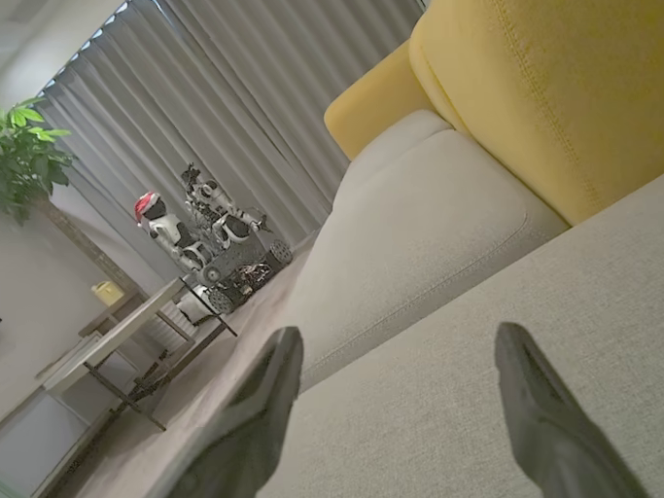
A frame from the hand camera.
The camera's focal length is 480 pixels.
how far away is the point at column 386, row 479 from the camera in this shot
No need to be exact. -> Approximately 30 centimetres.
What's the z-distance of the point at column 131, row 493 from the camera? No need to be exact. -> Approximately 182 centimetres.
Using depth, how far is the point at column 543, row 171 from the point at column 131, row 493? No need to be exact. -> It's about 189 centimetres.
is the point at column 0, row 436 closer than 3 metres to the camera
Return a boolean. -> True
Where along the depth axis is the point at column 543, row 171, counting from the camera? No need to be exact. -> About 61 centimetres.
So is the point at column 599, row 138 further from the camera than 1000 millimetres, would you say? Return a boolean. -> False
